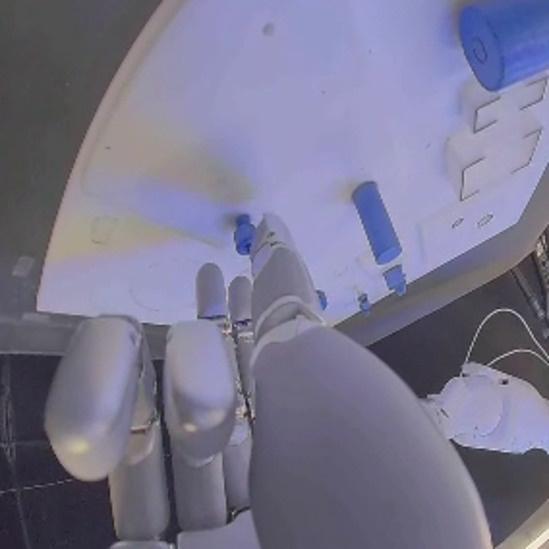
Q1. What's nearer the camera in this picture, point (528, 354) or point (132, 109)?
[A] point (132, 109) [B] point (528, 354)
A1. [A]

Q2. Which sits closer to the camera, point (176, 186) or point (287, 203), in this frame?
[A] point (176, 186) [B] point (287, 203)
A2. [A]

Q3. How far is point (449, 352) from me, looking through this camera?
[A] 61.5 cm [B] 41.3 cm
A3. [A]

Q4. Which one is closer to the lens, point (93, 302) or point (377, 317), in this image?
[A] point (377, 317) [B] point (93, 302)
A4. [B]

